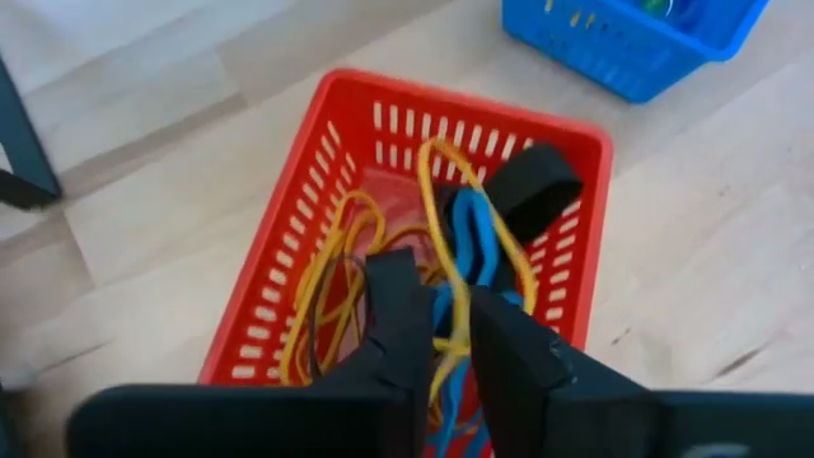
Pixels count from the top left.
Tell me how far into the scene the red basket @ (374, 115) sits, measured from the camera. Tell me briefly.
Estimated at 17.7 centimetres.
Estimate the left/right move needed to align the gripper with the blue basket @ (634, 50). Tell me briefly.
Approximately 9.1 centimetres right.
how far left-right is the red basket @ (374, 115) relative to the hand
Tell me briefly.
From here, 2.6 centimetres left.
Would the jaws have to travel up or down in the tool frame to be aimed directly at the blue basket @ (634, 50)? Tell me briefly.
Move up.
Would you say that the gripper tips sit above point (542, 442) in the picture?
Yes.
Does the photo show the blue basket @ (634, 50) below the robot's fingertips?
No.
